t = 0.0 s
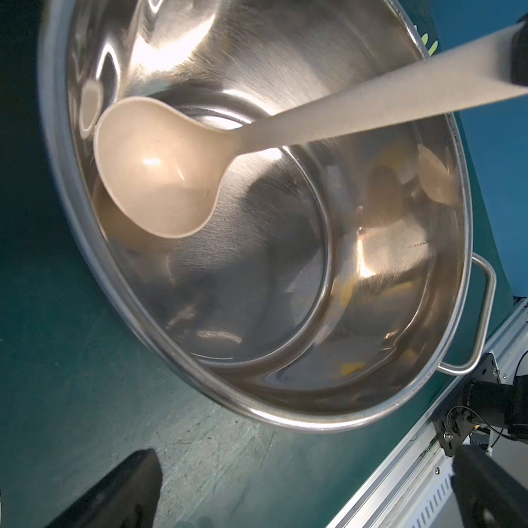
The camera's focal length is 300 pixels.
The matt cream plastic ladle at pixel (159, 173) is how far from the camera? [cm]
20.5 centimeters

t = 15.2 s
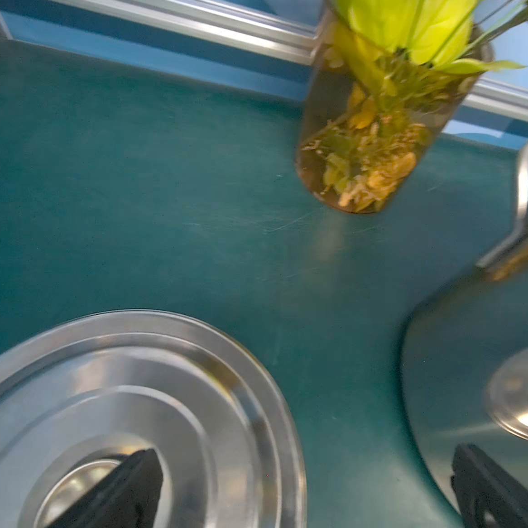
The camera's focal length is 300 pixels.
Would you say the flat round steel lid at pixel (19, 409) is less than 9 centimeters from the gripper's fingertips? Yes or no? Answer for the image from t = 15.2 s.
no

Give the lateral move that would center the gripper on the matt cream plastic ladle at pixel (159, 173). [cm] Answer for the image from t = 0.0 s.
9.9 centimeters to the left

